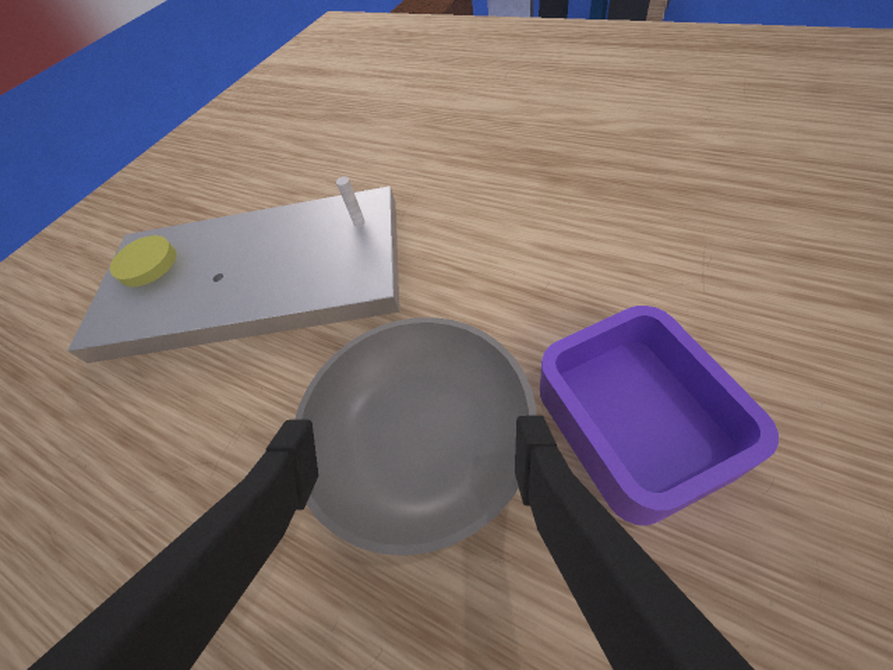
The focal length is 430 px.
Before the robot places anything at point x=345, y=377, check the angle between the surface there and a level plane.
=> about 50 deg
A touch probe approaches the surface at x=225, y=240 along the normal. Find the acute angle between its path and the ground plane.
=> about 90 deg
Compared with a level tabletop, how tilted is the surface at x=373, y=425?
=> about 0 deg
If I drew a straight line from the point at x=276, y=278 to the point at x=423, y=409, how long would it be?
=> about 12 cm
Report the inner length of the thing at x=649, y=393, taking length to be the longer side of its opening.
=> about 6 cm
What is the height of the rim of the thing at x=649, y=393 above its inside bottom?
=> about 2 cm
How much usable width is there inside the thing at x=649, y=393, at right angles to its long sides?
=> about 5 cm
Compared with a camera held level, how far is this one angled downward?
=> about 55 deg
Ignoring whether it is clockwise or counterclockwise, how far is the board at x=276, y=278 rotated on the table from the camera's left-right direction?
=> about 5 deg
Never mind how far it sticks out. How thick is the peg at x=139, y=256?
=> about 4 cm
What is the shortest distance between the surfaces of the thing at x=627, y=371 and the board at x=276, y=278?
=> about 8 cm
